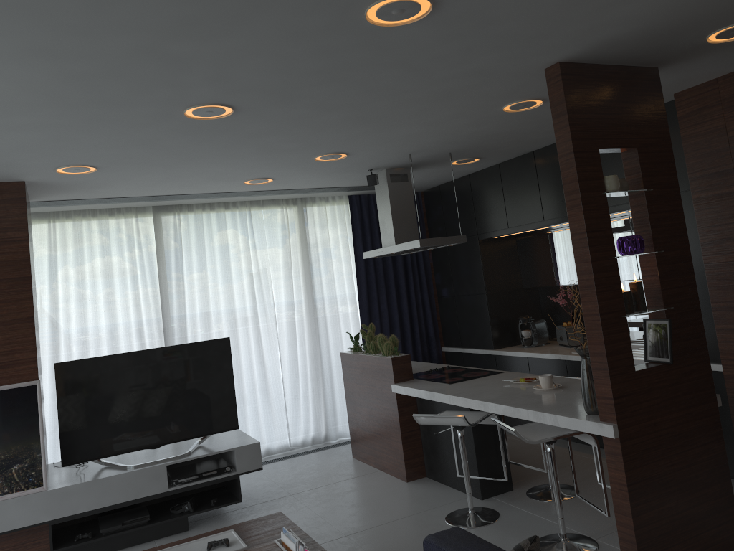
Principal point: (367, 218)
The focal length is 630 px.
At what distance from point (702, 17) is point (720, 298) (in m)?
1.95

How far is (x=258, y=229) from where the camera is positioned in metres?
6.53

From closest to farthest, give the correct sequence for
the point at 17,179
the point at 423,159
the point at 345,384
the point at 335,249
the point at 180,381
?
the point at 17,179
the point at 180,381
the point at 423,159
the point at 345,384
the point at 335,249

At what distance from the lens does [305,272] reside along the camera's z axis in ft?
22.0

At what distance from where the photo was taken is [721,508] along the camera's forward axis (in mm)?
3225

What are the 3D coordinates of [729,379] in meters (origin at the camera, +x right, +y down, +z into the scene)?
(2.26, 1.00, 3.96)

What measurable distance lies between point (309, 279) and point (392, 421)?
203cm

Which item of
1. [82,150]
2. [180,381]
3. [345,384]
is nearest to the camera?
[82,150]

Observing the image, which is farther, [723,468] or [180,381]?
[180,381]

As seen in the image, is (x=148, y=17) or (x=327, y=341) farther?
(x=327, y=341)

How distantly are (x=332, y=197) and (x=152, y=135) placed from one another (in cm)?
345

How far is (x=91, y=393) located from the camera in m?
4.46

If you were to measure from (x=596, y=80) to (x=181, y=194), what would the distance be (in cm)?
370

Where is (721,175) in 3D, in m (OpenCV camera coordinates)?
(2.19, -0.27, 3.92)

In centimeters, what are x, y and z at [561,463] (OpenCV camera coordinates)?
(151, 190, 492)

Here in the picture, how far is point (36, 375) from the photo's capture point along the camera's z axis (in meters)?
4.20

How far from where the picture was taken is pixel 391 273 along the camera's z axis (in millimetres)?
7027

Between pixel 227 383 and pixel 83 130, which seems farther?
pixel 227 383

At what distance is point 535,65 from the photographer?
127 inches

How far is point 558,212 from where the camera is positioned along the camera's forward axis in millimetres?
5396

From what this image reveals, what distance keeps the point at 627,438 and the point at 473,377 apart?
1.87 m

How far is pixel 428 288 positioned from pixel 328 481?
2671mm

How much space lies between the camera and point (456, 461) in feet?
14.3
